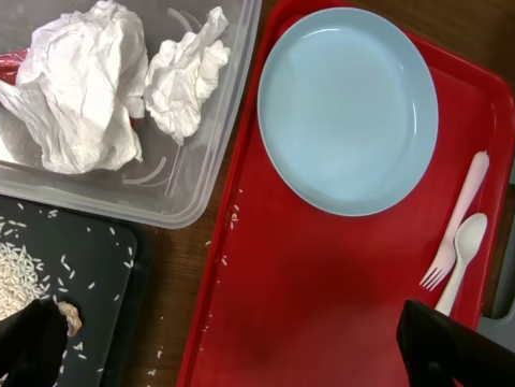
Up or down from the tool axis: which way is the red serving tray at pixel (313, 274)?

down

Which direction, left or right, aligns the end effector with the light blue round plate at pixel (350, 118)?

right

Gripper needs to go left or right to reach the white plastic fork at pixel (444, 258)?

right

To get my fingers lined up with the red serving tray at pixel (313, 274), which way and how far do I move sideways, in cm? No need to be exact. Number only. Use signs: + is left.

-8

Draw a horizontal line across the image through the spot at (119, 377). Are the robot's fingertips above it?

yes

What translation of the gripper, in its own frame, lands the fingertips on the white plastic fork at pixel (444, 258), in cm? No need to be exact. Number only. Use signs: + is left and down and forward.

-22, 14, 22

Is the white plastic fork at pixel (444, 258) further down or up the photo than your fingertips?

up

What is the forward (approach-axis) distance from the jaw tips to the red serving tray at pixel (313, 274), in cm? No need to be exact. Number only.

19

